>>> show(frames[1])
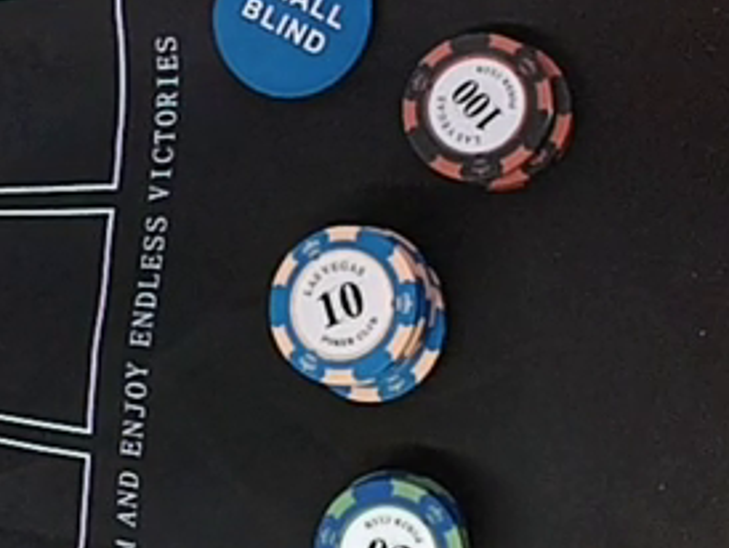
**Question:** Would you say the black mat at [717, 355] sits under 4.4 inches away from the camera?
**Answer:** nope

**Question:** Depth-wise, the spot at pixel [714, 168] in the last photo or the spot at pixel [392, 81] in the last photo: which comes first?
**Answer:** spot at pixel [714, 168] in the last photo

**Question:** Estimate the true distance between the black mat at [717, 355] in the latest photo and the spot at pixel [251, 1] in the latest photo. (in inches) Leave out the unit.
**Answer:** 6.3

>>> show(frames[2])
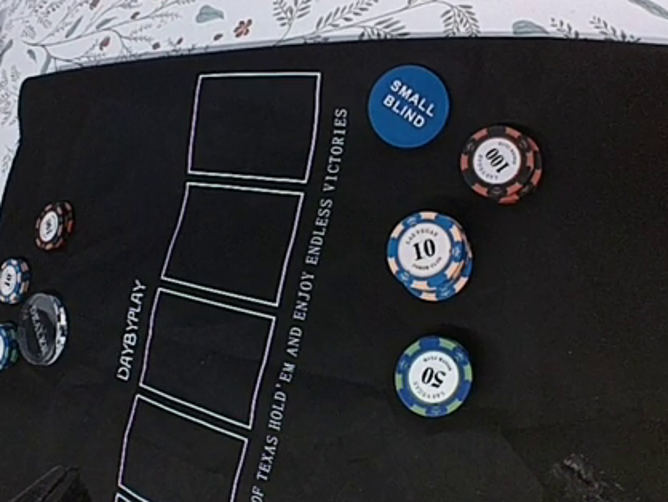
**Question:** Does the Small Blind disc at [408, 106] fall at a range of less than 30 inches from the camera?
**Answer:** yep

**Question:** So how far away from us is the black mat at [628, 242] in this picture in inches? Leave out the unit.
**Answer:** 9.7

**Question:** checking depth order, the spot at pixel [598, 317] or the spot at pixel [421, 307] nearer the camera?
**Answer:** spot at pixel [598, 317]

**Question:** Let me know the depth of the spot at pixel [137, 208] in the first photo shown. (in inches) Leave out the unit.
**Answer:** 10.8

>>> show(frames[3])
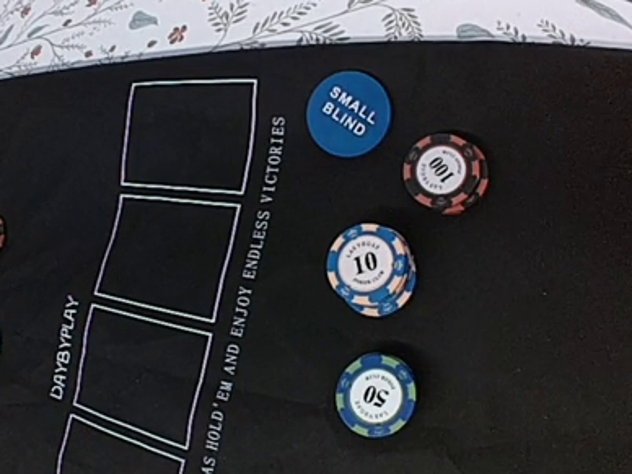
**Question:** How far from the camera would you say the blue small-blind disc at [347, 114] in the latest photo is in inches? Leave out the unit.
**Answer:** 12.0

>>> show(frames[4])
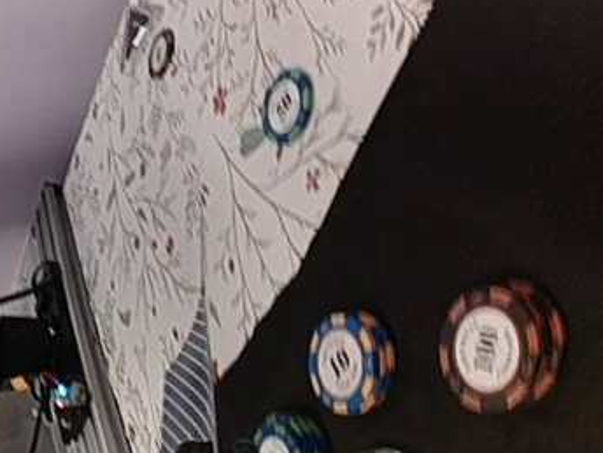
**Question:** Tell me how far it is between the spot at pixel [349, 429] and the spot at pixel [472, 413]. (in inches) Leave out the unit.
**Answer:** 2.5

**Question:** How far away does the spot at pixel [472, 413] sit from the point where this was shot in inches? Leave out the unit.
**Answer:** 7.8

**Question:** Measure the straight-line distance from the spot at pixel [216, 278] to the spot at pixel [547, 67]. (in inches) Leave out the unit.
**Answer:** 8.9

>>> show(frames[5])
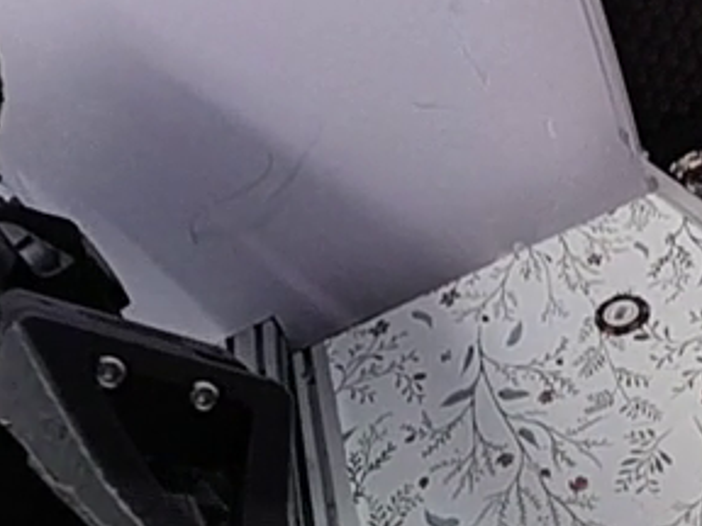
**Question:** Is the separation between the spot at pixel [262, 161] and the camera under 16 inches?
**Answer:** nope

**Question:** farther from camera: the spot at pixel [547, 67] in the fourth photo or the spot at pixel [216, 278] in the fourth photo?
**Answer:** spot at pixel [216, 278] in the fourth photo

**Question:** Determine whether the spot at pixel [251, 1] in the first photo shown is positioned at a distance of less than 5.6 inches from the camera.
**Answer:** nope

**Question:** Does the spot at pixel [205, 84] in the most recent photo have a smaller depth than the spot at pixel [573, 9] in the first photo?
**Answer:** nope

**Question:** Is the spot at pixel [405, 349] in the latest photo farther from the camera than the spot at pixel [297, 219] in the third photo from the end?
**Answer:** yep

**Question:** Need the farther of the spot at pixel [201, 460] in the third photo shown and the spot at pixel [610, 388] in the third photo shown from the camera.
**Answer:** spot at pixel [201, 460] in the third photo shown

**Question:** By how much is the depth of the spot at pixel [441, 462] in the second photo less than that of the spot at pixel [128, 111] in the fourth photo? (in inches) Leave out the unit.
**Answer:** 8.7

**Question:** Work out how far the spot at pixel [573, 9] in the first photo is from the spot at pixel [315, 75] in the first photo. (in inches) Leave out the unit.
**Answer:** 2.9

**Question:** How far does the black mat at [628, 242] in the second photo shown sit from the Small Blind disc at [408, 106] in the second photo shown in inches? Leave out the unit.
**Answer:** 5.7

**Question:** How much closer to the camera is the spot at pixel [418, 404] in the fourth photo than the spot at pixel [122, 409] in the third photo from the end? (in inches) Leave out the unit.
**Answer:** 4.0

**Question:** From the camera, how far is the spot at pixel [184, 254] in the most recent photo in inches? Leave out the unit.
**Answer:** 28.8

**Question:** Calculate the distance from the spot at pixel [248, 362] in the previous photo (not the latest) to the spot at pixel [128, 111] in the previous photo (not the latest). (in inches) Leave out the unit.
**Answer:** 10.7

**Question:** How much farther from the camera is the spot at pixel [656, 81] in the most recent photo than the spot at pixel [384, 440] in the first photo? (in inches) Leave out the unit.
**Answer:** 15.7

